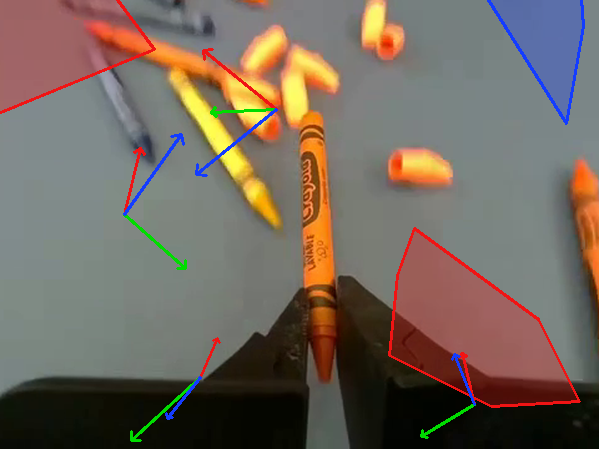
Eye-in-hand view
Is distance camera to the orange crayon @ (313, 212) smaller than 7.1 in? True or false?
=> True.
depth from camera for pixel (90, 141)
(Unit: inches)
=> Maybe 6.5 in.
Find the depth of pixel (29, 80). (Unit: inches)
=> 7.3 in, roughly.
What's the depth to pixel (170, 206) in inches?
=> Roughly 5.9 in from the viewpoint.
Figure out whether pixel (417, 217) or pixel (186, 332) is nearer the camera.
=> Pixel (186, 332) sits closer.
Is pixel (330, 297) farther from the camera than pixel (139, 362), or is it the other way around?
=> Pixel (139, 362) is further away.
